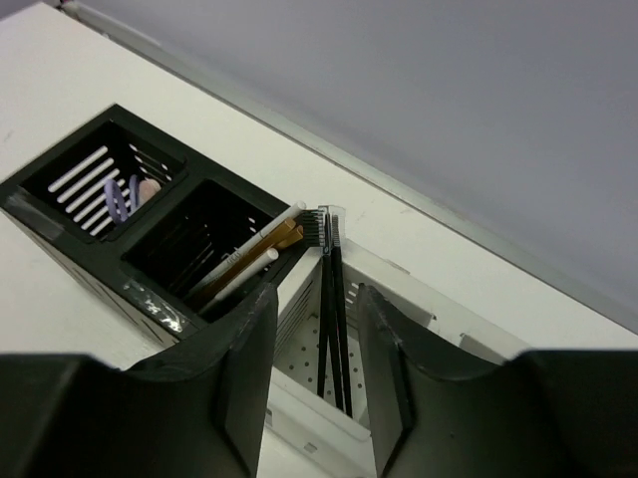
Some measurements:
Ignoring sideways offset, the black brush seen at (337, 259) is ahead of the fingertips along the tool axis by 2.4 inches.
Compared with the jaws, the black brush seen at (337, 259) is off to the right.
